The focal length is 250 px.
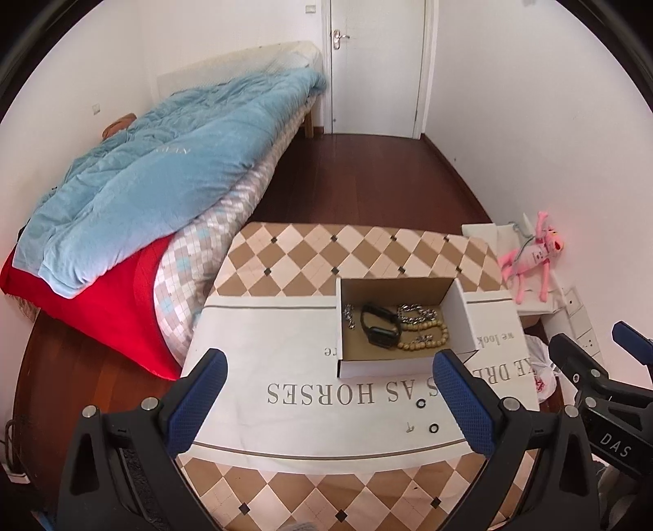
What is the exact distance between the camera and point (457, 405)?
8.1 cm

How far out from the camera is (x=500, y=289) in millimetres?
409

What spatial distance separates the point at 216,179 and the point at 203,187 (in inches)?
1.75

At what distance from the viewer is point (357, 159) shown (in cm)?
171.5

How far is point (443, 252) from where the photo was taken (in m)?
0.471

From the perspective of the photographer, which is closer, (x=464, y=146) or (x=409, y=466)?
(x=409, y=466)

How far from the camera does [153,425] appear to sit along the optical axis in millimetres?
53

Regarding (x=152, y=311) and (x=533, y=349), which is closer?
(x=152, y=311)

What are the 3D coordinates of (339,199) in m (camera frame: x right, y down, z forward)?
(0.066, -0.439, 1.361)

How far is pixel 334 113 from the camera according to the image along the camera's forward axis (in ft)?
6.400

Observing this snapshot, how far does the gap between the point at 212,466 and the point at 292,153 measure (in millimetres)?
1984

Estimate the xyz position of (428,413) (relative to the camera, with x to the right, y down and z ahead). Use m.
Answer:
(0.136, 0.184, 0.282)

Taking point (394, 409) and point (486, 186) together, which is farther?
point (486, 186)

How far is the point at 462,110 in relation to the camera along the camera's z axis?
1.234 m

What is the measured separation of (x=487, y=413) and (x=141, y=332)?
1.888 ft

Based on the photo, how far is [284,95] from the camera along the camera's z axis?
89.2 cm

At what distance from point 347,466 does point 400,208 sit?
1.296 metres

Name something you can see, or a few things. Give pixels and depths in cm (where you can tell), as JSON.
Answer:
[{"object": "white printed cloth", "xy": [286, 347], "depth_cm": 35.1}, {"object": "blue duvet", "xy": [163, 163], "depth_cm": 41.3}, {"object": "checkered table", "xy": [310, 249], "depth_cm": 47.5}, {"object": "small stud", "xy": [409, 427], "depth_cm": 27.2}, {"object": "black watch", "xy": [378, 327]}, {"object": "red blanket", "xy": [118, 302], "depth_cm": 38.5}]
